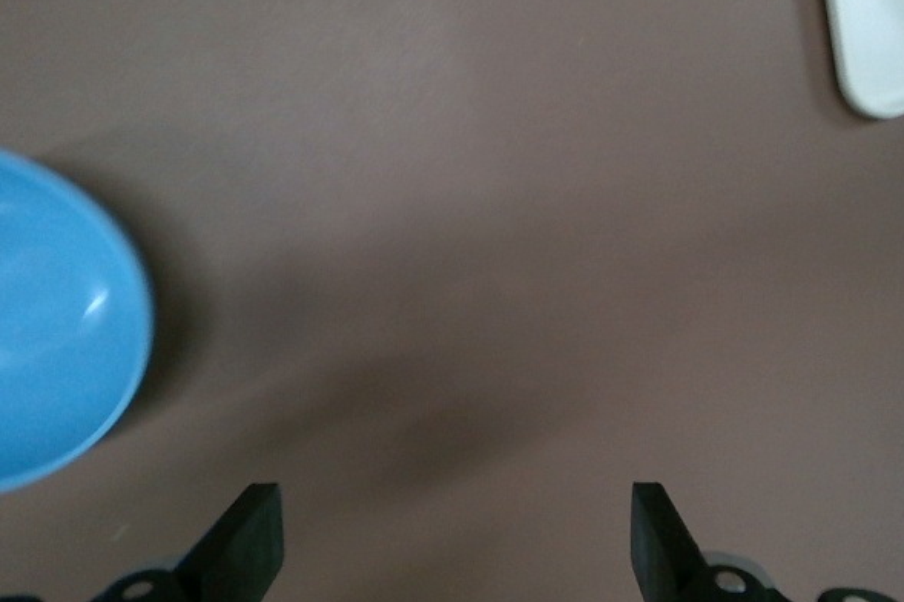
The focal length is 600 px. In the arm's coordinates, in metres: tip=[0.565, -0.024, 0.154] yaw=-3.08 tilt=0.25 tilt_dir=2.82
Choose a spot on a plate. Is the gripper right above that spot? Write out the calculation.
Plate: at (77, 304)
Going straight down, the gripper lands at: (407, 339)
Offset right in the picture ≈ -0.146 m
Offset up in the picture ≈ 0.032 m
Picture right, in the arm's axes = (cos(yaw), sin(yaw)) = (cos(-3.08), sin(-3.08)) = (-0.998, -0.062)
Picture up, in the arm's axes = (-sin(yaw), cos(yaw)) = (0.062, -0.998)
Move = offset right * picture right + offset up * picture up = -0.146 * (-0.998, -0.062) + 0.032 * (0.062, -0.998) = (0.148, -0.023) m
New position = tip + move = (0.565, -0.024) + (0.148, -0.023) = (0.713, -0.047) m
Distance to move = sqrt(0.148^2 + (-0.023)^2) = 0.150 m
Lined up (within 0.02 m)? 0.150 >= 0.02, so no
